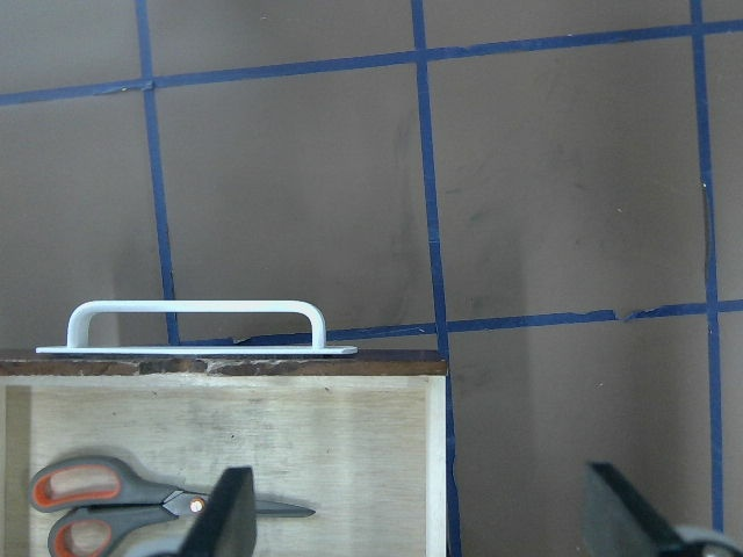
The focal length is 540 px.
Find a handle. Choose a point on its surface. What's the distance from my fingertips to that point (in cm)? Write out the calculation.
Where the fingertips would meet: pixel (414, 474), depth: about 16.0 cm
Handle: pixel (86, 480), depth: about 38.3 cm
Forward = object depth - fingertip depth = 38.3 - 16.0 = 22.3 cm
Right of the fingertips: about -21.6 cm
Down from the fingertips: about 8.5 cm
Distance = sqrt(forward^2 + right^2 + down^2) = sqrt(22.3^2 + (-21.6)^2 + 8.5^2) = 32.2 cm
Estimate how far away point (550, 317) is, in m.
0.485
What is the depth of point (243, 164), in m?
0.483
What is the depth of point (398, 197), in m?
0.481
